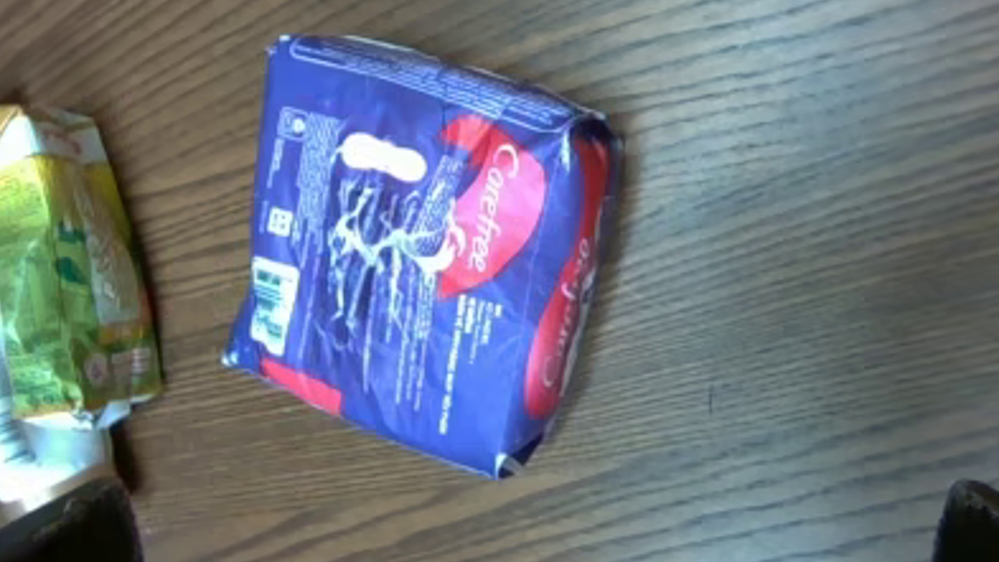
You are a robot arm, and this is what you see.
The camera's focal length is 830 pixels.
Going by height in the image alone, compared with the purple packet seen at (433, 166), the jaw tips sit lower.
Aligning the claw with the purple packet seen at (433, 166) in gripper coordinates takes 3.2 centimetres left and 2.1 centimetres down.
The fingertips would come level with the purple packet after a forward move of 17.4 centimetres.
